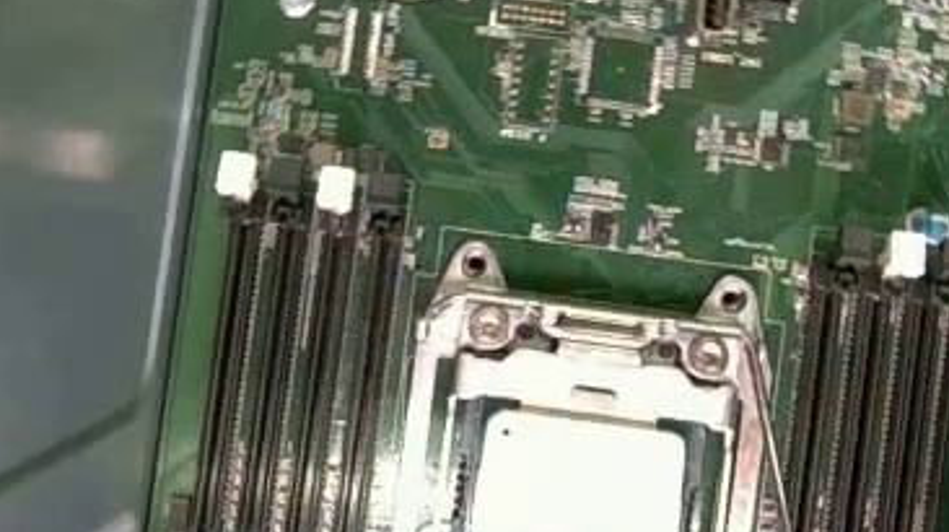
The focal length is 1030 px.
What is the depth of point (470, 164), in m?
0.223
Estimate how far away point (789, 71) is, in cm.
22.2
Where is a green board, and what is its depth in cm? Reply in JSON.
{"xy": [906, 71], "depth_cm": 22.1}
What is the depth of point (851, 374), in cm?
21.6
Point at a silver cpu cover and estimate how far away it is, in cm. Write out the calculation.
Pixel: (576, 429)
Edge pixels: (402, 462), (757, 506)
Size in the image = sqrt((757 - 402)**2 + (506 - 462)**2) = 358 px
Physical size ~ 7.6 cm
Depth = focal length * physical size / size in the image = 1030 * 7.6 / 358 = 21.9 cm
